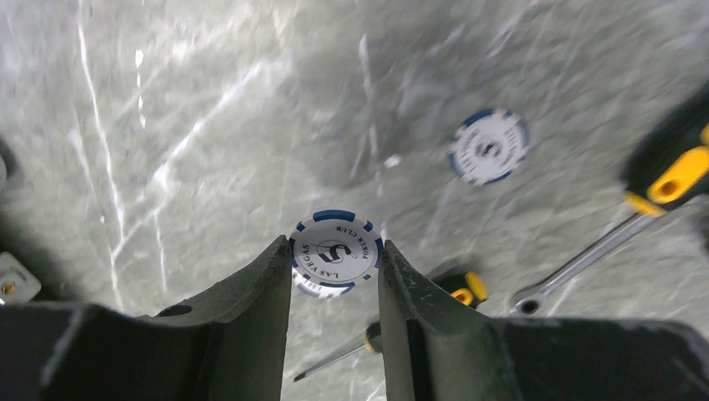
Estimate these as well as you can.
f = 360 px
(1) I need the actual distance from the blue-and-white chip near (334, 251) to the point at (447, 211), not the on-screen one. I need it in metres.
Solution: 0.09
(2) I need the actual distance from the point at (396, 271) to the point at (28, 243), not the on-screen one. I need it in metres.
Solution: 0.23
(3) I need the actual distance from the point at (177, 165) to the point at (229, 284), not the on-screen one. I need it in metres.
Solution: 0.12
